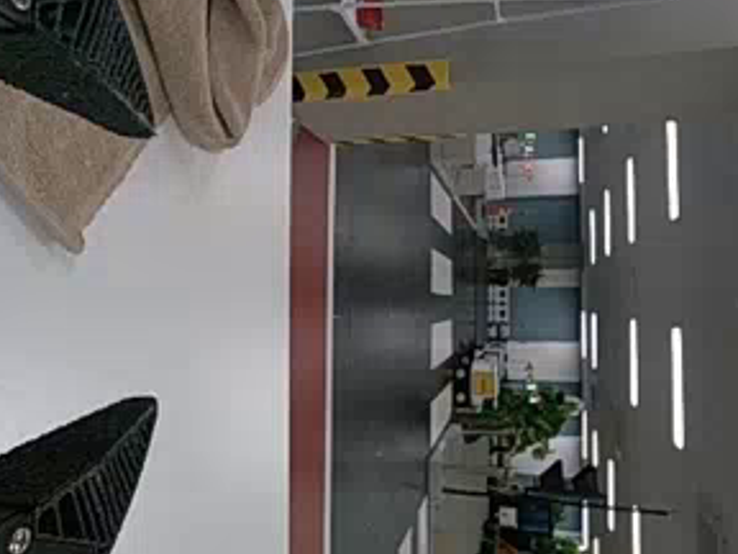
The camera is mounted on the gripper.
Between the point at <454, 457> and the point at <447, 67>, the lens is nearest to the point at <447, 67>.
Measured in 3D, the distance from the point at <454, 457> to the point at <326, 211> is 5.92m.
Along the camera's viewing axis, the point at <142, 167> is 0.44m out.
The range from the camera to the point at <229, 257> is 0.57m.
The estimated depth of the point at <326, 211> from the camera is 3.24m.
